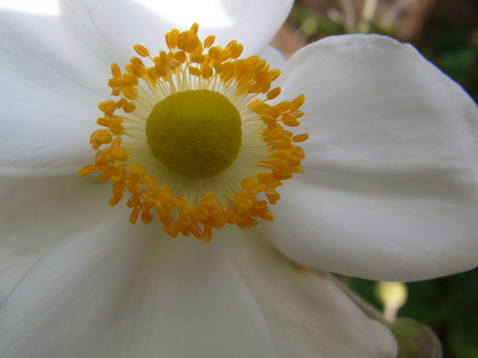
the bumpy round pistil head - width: 1.0 cm
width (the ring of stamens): 2.3 cm
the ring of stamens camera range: 7.4 cm
